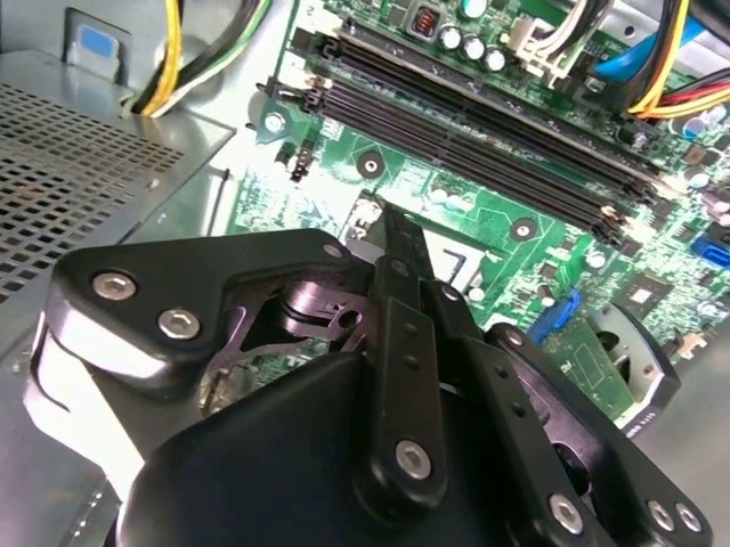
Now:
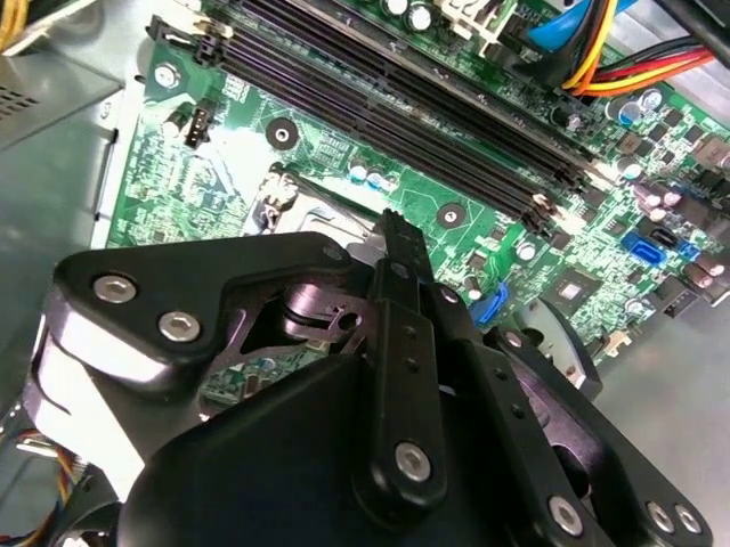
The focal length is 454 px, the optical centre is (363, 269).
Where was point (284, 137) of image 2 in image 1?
[373, 167]
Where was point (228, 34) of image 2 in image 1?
[328, 85]
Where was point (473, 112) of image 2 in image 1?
[544, 137]
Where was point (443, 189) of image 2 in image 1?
[515, 206]
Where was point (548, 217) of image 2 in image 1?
[617, 227]
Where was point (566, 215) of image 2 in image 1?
[634, 225]
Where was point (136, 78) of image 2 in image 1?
[246, 125]
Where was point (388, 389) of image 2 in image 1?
on the gripper
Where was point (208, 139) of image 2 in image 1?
[307, 173]
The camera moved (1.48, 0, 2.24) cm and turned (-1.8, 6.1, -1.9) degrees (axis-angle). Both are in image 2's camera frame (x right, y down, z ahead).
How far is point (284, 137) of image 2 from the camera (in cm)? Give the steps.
Same point in image 1: (373, 167)
Lens distortion: small
With the camera's turn undone = (373, 167) rotated by (1.8, -6.1, 1.9) degrees = (328, 151)
Shift in x = 328 - 284 = 44 px
Pixels from centre = 328 - 363 = -35 px
Depth = (focal length * move right - pixels from centre * move ahead) / shift = (454 * 1.48 - (-35) * 2.24) / 44 = (671.92 - (-78.4)) / 44 = 750.32 / 44 = 17.1 cm
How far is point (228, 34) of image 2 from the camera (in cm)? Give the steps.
Same point in image 1: (328, 85)
Lens distortion: small
With the camera's turn undone = (328, 85) rotated by (1.8, -6.1, 1.9) degrees = (285, 64)
Shift in x = 285 - 228 = 57 px
Pixels from centre = 285 - 363 = -78 px
Depth = (focal length * move right - pixels from centre * move ahead) / shift = (454 * 1.48 - (-78) * 2.24) / 57 = (671.92 - (-174.72)) / 57 = 846.64 / 57 = 14.9 cm
